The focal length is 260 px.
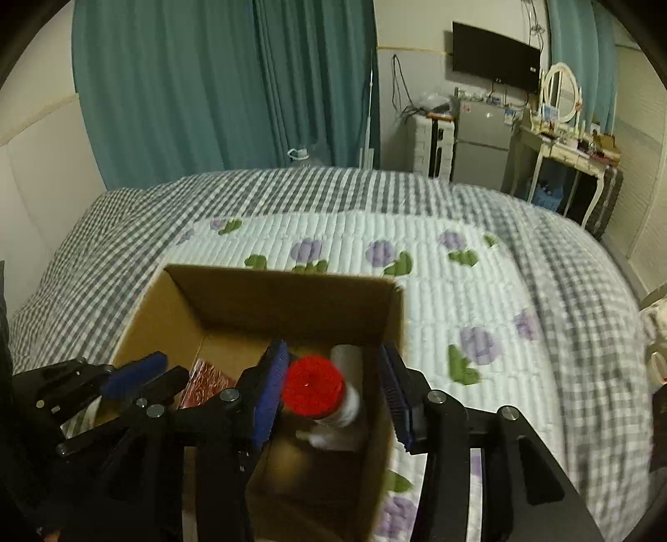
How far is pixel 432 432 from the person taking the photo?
64 millimetres

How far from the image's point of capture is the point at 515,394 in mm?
187

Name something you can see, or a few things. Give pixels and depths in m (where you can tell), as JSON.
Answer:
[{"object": "white floral quilt", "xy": [417, 267], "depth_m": 0.317}, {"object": "open cardboard box", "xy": [267, 292], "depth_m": 0.214}, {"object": "red rose-patterned case", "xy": [209, 382]}, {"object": "red cap", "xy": [317, 388], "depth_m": 0.134}, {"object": "dressing table", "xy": [567, 146]}]

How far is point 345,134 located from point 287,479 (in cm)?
222.4

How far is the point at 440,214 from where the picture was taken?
0.380 meters

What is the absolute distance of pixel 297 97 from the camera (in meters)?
1.731

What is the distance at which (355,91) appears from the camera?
1.638 m

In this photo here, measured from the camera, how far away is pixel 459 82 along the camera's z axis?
131.9 centimetres

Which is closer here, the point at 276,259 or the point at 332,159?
the point at 276,259

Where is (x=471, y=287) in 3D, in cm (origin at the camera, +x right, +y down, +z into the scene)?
(17.0, 0.9, 28.5)

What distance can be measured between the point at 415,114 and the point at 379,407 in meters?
1.789

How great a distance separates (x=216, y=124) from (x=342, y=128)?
41.51 inches

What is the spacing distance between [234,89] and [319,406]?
1934 mm

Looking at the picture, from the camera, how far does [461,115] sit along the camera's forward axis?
1235mm

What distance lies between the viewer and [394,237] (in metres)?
0.353

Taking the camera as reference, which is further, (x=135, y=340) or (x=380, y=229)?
(x=380, y=229)

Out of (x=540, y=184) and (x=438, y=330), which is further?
(x=540, y=184)

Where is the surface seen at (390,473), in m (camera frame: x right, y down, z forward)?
(0.030, 0.101, 0.104)
